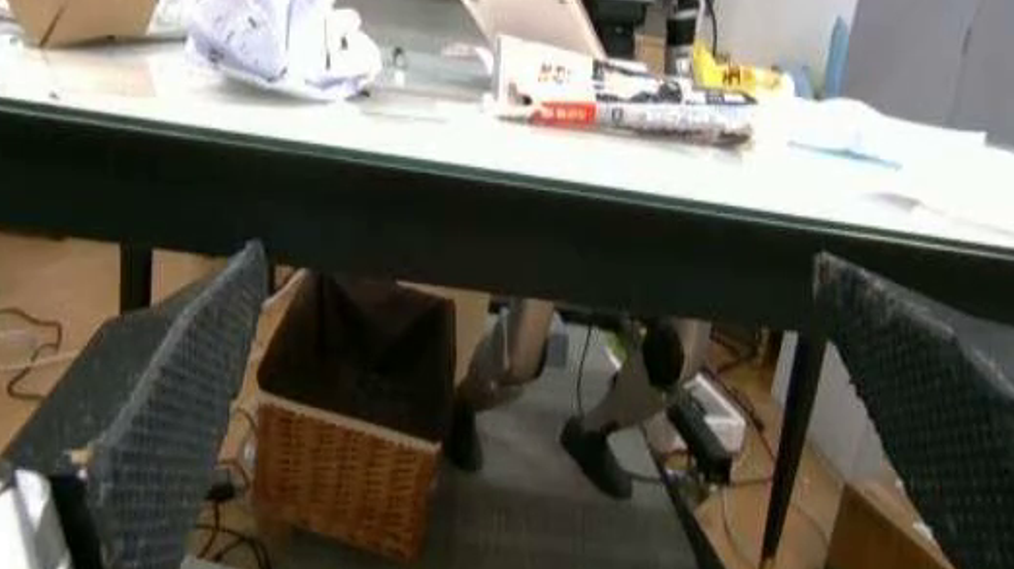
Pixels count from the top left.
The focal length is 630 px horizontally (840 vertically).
what depth is the wicker basket at
Give it in cm. Answer in JSON.
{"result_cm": 104.7}
